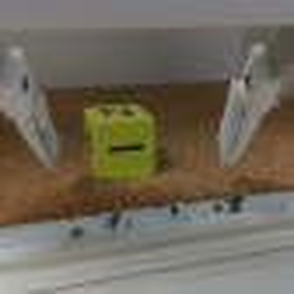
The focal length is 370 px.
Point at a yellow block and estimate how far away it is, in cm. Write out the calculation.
Pixel: (120, 141)
Endpoints: (85, 141), (152, 141)
Span in the image = 152 - 85 = 67 px
Actual span ≈ 3.6 cm
Distance = focal length * actual span / span in the image = 370 * 3.6 / 67 = 19.9 cm
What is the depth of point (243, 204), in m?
0.20
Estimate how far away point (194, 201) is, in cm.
18.6
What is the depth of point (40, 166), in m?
0.22
